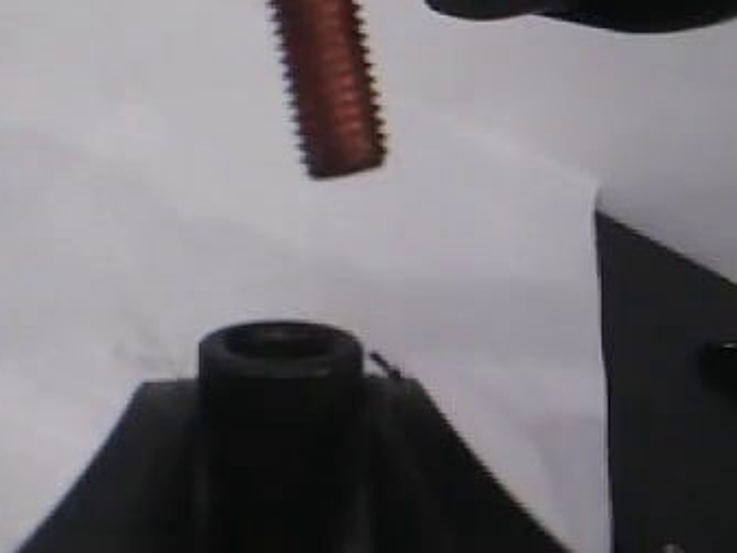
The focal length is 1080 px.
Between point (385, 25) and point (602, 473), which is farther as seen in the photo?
point (385, 25)

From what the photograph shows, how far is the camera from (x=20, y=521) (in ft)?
1.169

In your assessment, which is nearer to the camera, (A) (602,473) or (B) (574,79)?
(A) (602,473)

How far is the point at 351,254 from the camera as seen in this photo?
0.539 m

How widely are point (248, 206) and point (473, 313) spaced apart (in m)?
0.127

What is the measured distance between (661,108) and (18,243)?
16.25 inches

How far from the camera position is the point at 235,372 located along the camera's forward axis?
104 millimetres

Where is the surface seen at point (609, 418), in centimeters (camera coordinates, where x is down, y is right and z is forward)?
(6.8, 11.6, 55.3)

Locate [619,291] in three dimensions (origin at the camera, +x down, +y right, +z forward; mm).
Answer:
(8, 145, 653)

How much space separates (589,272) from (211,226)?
0.248 metres

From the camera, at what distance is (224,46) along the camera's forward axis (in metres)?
0.604

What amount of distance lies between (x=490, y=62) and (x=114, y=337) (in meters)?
0.345

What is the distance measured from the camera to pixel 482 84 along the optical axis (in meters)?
0.687

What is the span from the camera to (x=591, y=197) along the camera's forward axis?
71.3 centimetres

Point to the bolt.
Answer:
[309, 7]

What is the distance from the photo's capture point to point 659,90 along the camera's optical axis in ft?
2.195

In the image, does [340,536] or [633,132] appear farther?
[633,132]

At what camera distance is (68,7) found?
1.849 feet
